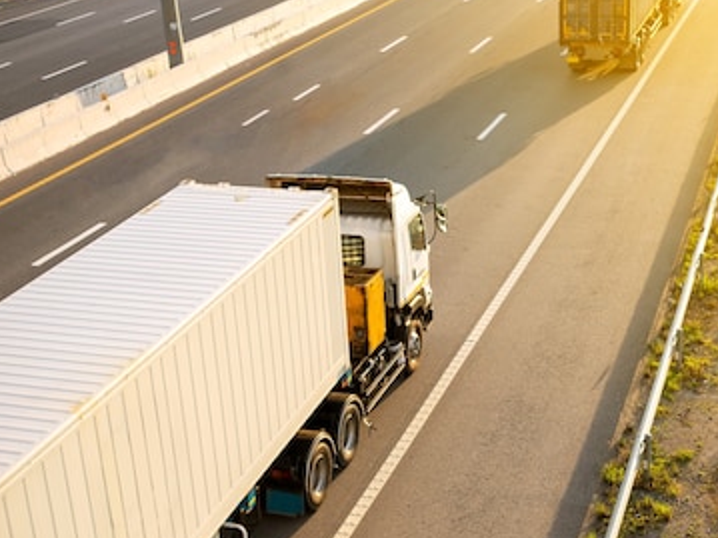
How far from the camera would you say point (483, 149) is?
24.4 metres

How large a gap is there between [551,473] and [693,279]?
5.10 meters

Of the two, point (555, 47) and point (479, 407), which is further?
point (555, 47)

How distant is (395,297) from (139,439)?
6.14 meters

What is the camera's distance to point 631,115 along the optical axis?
86.4 ft

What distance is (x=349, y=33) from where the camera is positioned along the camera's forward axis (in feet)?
121

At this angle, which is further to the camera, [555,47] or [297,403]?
[555,47]

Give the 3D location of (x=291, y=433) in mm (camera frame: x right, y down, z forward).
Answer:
(-750, 1828, 11018)

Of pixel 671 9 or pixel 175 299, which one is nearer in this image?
pixel 175 299

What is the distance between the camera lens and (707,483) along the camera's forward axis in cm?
1191

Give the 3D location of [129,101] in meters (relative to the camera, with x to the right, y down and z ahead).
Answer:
(-6.49, -4.76, 28.28)

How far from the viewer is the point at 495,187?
2196 centimetres

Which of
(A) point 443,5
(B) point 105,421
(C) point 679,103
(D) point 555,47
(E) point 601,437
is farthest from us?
(A) point 443,5

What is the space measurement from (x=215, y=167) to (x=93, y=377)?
16367 millimetres

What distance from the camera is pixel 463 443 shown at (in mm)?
13260

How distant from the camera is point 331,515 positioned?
1208 cm

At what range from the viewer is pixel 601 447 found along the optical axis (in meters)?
12.9

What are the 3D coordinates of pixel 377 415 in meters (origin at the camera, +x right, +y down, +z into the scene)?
(0.26, 2.09, 14.05)

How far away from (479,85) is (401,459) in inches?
739

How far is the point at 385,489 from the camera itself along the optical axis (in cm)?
1249

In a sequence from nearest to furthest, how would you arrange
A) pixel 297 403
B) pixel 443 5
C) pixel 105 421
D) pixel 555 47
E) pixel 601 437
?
pixel 105 421
pixel 297 403
pixel 601 437
pixel 555 47
pixel 443 5

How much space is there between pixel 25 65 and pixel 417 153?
16.9 metres

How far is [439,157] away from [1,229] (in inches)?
395
